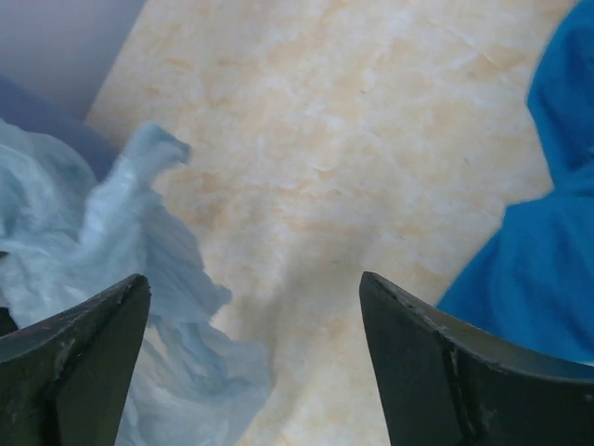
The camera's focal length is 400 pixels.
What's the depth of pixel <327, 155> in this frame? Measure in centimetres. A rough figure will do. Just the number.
42
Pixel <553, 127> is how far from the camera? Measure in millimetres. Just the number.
313
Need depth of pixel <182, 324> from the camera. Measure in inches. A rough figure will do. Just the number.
10
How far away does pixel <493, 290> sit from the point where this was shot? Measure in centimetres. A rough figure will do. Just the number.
31
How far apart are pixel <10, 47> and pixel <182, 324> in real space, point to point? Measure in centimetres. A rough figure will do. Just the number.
58
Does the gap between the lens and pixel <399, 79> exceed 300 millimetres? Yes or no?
yes
